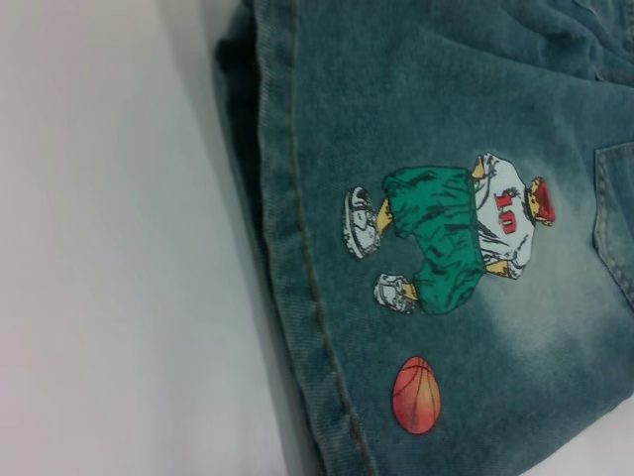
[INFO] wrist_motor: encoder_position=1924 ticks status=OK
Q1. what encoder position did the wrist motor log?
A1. The wrist motor logged 1924 ticks.

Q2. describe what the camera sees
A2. A blue denim garment lies on a white surface, decorated with a cartoon figure in sporty clothes and a ball.

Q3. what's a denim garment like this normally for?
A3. wearing as clothing

Q4. How far does the embroidered player at 446,239 lie from the point of view of this shot? Use m. Roughly is fine.
A4. ~0.25m.

Q5. From this vantage point, how far off is the orange ball at 416,396? Use m. Roughly is fine.
A5. ~0.22m.

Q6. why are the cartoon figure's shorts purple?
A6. They aren't purple, the figure's shorts are green.

Q7. Range to the point at 370,175? Use m. Roughly is fine.
A7. ~0.22m.

